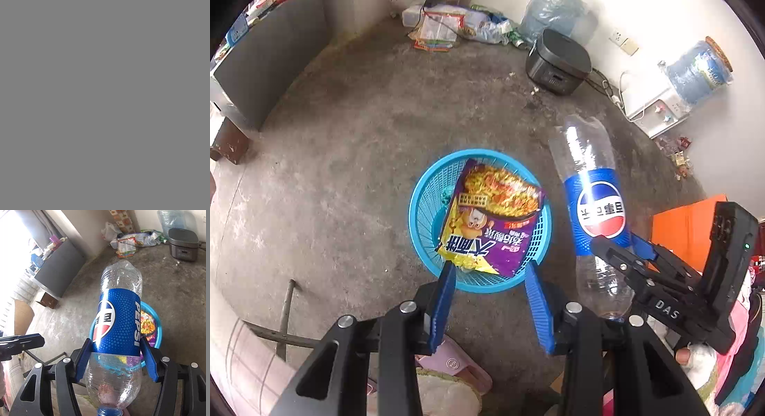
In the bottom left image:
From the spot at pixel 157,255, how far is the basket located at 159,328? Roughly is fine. 697 millimetres
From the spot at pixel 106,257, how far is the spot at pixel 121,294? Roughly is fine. 1015 millimetres
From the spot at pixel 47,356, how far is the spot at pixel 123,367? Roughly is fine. 973 millimetres
